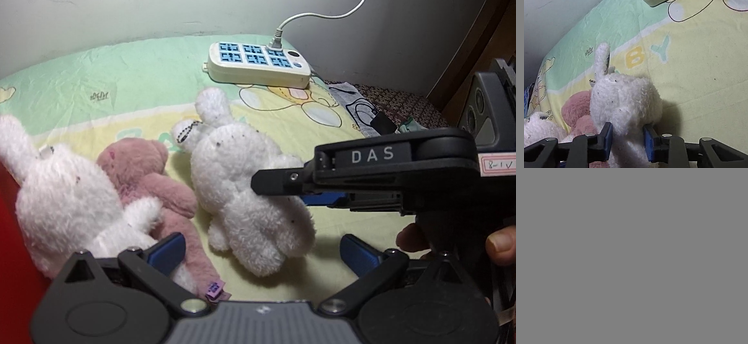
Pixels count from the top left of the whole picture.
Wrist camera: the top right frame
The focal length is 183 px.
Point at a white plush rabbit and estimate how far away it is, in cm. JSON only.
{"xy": [625, 105], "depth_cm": 13.6}
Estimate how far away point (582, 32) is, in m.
0.49
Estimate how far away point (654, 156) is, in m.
0.10
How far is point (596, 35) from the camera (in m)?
0.41
